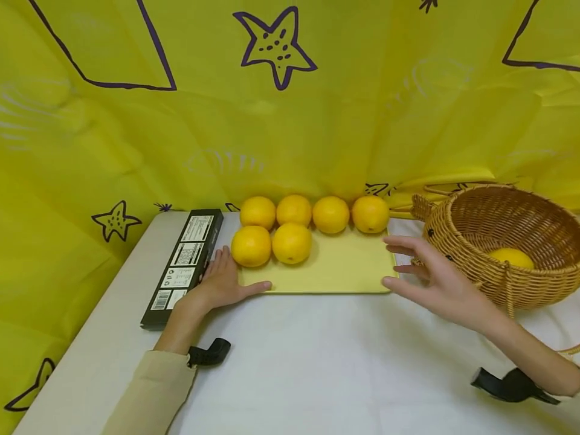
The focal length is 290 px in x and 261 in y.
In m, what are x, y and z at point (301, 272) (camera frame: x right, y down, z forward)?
(0.022, 0.116, 0.544)

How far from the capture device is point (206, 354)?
1.387 feet

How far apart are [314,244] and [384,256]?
0.471 ft

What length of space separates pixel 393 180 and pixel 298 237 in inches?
9.74

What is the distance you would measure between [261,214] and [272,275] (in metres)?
0.137

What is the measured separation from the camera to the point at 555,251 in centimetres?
45.4

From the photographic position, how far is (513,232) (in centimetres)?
52.3

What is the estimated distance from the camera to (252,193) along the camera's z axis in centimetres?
62.2

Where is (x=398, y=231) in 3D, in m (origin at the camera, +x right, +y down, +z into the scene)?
(0.231, 0.032, 0.587)

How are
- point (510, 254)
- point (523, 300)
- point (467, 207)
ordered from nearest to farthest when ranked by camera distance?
point (523, 300), point (510, 254), point (467, 207)

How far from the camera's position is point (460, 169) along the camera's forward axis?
1.754 feet

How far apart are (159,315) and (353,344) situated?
315 millimetres

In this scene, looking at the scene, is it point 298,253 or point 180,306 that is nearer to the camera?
point 180,306

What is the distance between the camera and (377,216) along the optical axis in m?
0.552

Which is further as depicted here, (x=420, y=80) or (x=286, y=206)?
(x=286, y=206)

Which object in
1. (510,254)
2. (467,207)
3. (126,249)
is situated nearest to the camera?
(510,254)

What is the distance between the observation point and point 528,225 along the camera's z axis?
0.496m

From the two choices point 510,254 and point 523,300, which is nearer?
point 523,300

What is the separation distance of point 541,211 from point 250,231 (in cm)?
52.2

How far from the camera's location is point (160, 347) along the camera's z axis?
406 millimetres

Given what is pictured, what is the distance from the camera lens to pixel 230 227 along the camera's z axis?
2.162ft

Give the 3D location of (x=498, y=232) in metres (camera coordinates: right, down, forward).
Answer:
(0.420, 0.034, 0.539)

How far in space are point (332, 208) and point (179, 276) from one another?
313 mm
